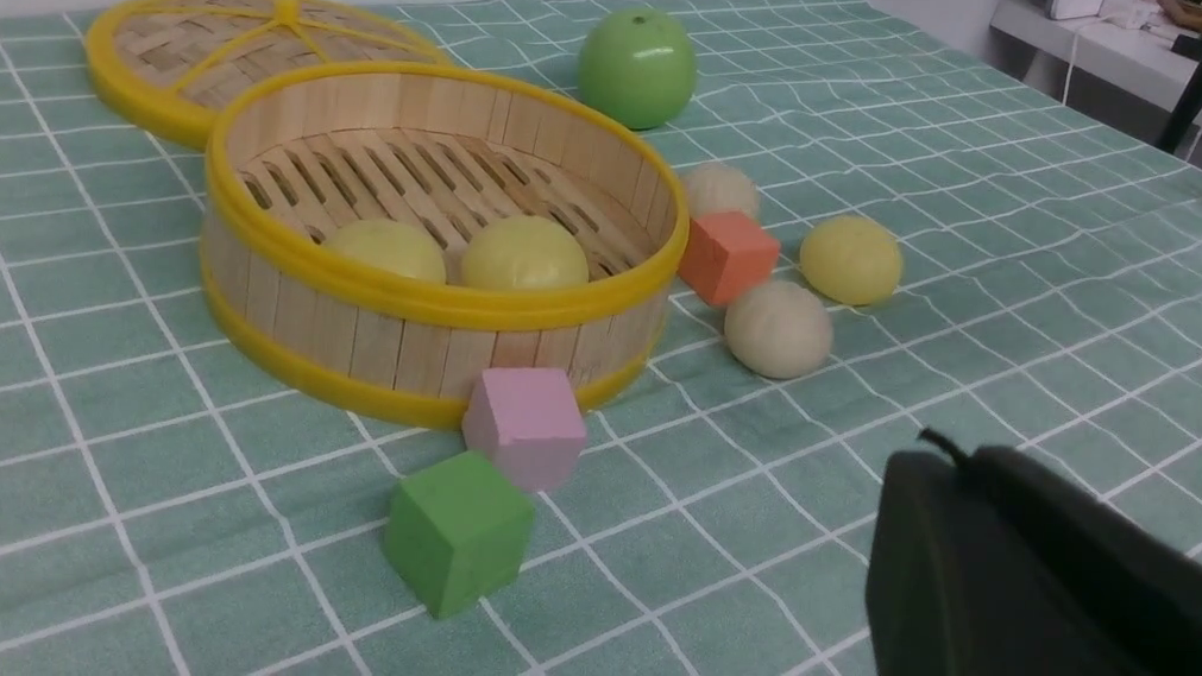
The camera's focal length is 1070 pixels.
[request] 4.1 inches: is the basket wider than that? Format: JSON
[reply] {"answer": true}
